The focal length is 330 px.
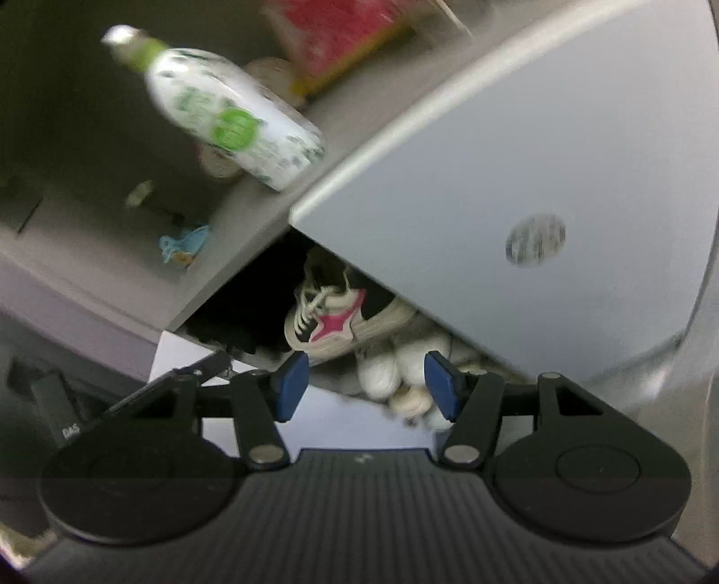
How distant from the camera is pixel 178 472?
4.8 cm

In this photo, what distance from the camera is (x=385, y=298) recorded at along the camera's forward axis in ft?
1.288

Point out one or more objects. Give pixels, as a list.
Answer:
- round sticker (535, 241)

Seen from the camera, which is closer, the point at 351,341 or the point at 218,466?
the point at 218,466

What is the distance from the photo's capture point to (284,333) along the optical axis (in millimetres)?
534

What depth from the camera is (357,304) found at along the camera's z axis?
0.400 metres

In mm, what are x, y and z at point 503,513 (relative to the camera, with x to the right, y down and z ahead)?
(22, 35, 41)

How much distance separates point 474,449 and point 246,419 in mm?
50

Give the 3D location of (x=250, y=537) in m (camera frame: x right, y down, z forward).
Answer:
(-0.017, 0.036, 0.037)

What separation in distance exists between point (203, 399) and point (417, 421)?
85.9 cm

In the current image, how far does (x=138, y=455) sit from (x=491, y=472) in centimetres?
6.8

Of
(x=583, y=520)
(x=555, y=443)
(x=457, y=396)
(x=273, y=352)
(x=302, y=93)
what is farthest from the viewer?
(x=273, y=352)

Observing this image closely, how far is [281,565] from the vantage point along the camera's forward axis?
33mm

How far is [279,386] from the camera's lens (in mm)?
95

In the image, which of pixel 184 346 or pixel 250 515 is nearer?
pixel 250 515

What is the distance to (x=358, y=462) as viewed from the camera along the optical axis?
5.7 cm

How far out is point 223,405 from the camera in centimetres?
8.0
